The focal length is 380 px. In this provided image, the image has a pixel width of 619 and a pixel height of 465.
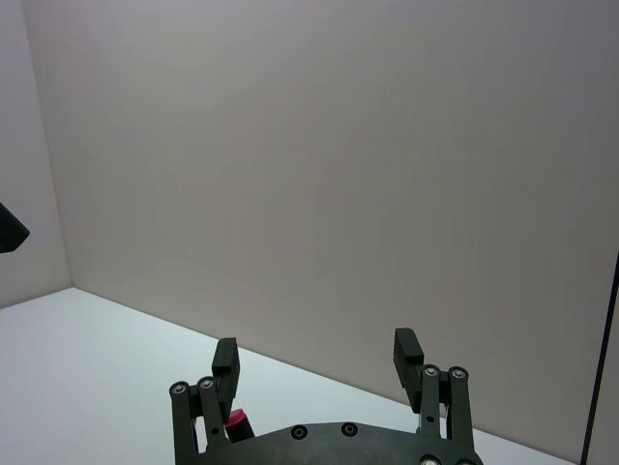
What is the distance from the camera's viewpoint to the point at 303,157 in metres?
0.481

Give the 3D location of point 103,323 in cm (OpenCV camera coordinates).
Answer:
(-35.4, 15.7, 65.9)

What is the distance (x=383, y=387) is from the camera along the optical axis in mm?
490

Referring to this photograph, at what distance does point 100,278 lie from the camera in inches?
31.31

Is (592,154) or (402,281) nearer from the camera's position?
(592,154)

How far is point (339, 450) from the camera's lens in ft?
0.308

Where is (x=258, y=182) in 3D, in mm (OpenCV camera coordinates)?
(-67, -69, 525)

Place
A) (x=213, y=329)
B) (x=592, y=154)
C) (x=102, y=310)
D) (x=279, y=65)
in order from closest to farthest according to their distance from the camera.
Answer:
(x=592, y=154) < (x=279, y=65) < (x=213, y=329) < (x=102, y=310)

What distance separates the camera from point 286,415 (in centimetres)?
46.0

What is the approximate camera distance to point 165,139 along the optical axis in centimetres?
57.0

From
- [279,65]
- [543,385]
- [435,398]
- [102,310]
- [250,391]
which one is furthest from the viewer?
[102,310]

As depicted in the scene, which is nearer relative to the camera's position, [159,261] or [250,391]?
[250,391]

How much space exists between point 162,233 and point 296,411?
360 millimetres

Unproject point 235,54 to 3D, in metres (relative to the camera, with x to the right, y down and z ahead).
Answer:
(-0.090, -0.224, 0.478)

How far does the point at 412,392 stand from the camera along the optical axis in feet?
0.458

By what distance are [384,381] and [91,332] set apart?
48.1cm

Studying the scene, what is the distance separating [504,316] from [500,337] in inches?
0.97

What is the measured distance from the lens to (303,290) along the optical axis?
1.736ft

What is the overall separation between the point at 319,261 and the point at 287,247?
0.171ft

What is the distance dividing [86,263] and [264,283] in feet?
1.578

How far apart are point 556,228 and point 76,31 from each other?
0.732 m

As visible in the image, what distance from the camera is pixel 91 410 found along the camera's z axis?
0.465 meters

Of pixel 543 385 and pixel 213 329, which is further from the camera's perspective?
pixel 213 329
